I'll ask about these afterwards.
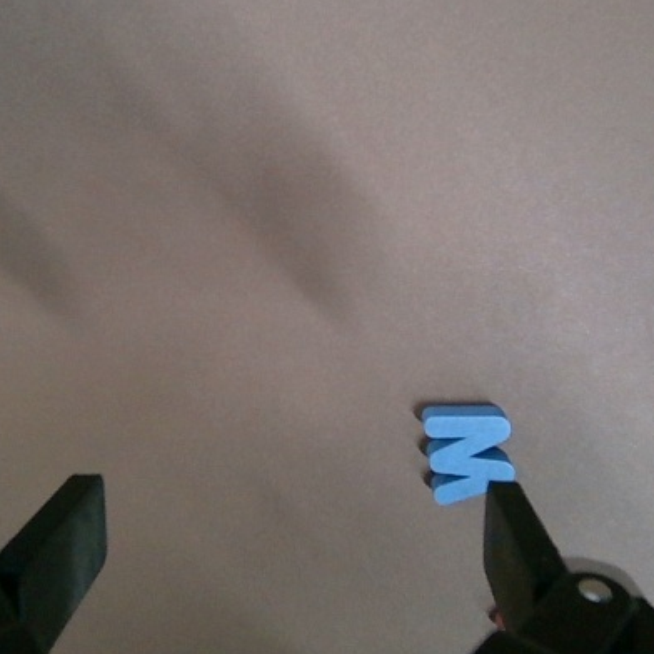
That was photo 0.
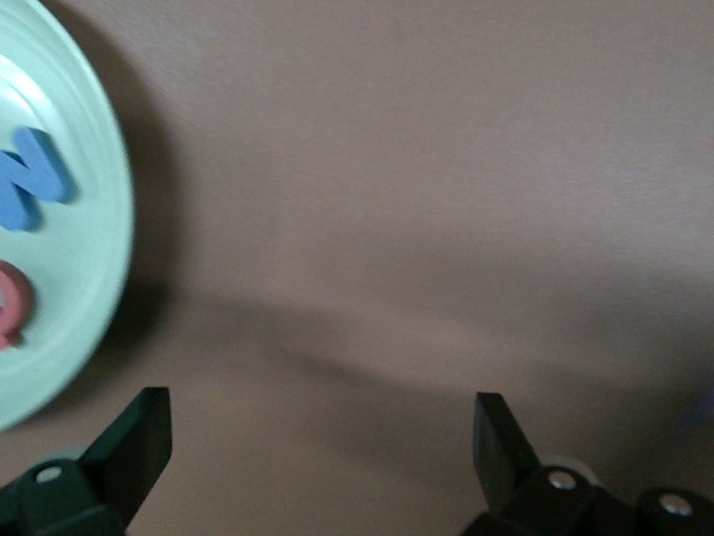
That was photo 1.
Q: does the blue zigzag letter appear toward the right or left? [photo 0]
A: Right.
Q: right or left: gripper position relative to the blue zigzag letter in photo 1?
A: Right.
